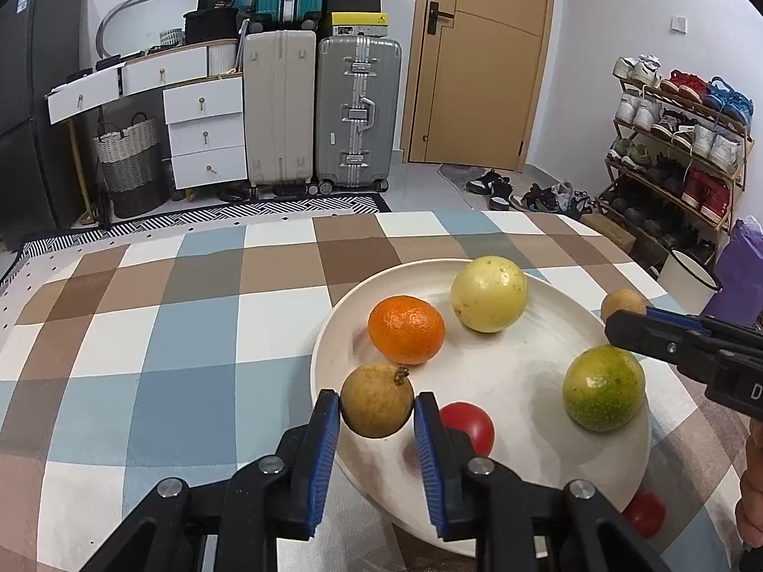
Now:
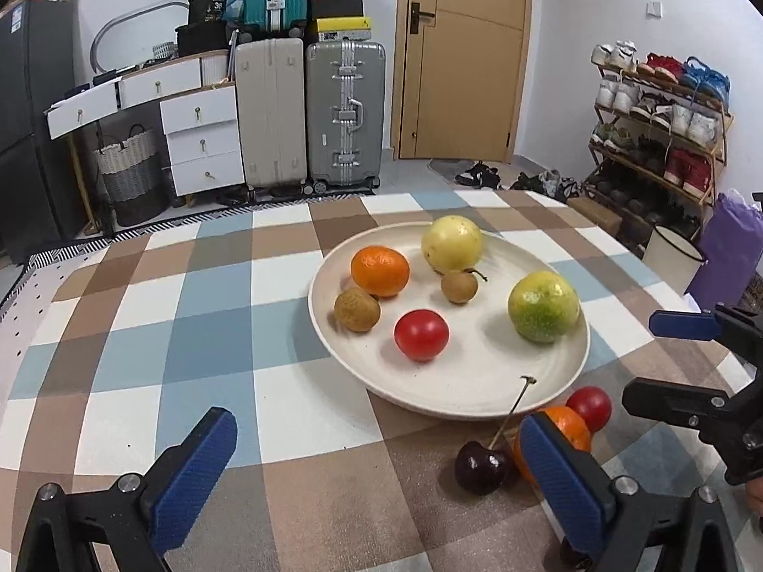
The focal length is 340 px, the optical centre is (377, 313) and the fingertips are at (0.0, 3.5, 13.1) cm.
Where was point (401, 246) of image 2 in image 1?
[427, 289]
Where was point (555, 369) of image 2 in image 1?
[617, 473]
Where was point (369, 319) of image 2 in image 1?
[395, 422]
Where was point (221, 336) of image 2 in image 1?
[200, 402]
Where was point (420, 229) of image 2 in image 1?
[450, 266]
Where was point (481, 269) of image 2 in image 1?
[522, 323]
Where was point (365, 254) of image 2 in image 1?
[389, 310]
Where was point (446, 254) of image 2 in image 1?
[486, 309]
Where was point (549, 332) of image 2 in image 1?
[611, 424]
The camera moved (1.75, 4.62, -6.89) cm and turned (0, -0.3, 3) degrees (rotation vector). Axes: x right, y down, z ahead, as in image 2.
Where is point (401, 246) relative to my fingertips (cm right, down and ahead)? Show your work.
Same point in image 1: (427, 289)
Lens distortion: small
With the camera's turn undone = (427, 289) rotated by (0, 0.3, -3) degrees = (427, 286)
Disparity in y = 286 - 246 = 40 px
Pixels from centre = 286 - 313 = -27 px
Depth = (focal length * move down - pixels from centre * move ahead) / disparity = (340 * 4.62 - (-27) * (-6.89)) / 40 = (1570.8 - 186.03) / 40 = 1384.77 / 40 = 34.6 cm
Right of the camera ≈ 2.5 cm
Down from the camera ≈ -7.0 cm
Offset = (right, down, depth) - fingertips = (2.5, -7.0, 34.6) - (0.0, 3.5, 13.1) = (2.5, -10.5, 21.5) cm
Between the fingers? no
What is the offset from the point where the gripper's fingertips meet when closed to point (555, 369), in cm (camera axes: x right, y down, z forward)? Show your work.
Same point in image 1: (617, 473)
Lens distortion: too large to triangulate
Estimated depth ≈ 23.7 cm
Right of the camera ≈ 14.0 cm
Down from the camera ≈ 4.4 cm
Offset = (right, down, depth) - fingertips = (14.0, 4.4, 23.7) - (0.0, 3.5, 13.1) = (14.0, 0.9, 10.6) cm
Between the fingers? no
